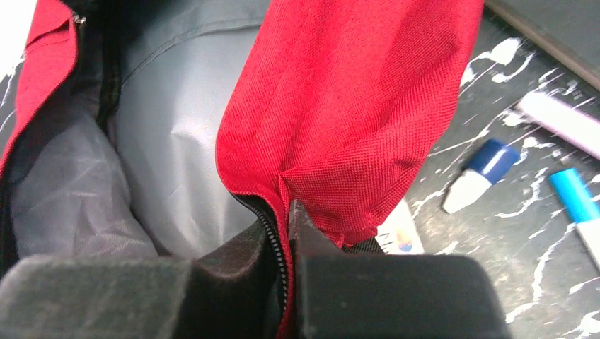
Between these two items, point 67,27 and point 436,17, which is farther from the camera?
point 67,27

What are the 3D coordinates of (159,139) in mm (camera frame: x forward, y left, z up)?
(226, 104, 25)

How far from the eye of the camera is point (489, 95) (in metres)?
0.204

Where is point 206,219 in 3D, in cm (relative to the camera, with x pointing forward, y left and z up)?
(20.5, 6.3, -3.2)

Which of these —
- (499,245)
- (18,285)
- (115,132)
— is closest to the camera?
(18,285)

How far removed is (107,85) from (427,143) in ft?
0.795

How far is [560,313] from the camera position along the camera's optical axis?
17.2 centimetres

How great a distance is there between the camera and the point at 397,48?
0.566 ft

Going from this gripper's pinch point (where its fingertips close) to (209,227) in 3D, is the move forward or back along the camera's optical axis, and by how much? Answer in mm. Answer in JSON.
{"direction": "forward", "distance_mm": 55}

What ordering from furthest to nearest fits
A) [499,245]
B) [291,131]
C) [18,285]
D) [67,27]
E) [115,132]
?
[115,132] → [67,27] → [499,245] → [291,131] → [18,285]

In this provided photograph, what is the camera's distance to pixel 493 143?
184 millimetres

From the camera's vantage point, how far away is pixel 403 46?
171 millimetres

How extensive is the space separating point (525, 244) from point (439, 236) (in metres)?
0.048

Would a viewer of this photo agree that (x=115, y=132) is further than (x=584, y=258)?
Yes

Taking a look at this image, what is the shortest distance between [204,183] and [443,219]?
161 mm

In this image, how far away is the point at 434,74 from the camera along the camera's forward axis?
6.08 inches

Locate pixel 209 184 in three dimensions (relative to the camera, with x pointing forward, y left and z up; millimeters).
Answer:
(208, 62, -8)

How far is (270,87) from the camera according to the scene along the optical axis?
0.162 metres

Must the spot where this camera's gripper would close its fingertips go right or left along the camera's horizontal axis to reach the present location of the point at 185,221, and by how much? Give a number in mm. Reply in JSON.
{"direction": "left", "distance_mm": 71}

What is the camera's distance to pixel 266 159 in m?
0.155

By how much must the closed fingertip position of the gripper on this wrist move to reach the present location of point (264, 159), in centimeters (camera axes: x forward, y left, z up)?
(0.5, 1.0, 2.4)

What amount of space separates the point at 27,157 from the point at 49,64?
6.3 centimetres

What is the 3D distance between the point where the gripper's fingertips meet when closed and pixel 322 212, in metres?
0.019

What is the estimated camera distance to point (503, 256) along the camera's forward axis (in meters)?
0.185

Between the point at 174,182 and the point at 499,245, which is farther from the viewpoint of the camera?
the point at 174,182

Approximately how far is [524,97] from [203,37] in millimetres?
223

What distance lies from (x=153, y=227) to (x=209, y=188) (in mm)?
53
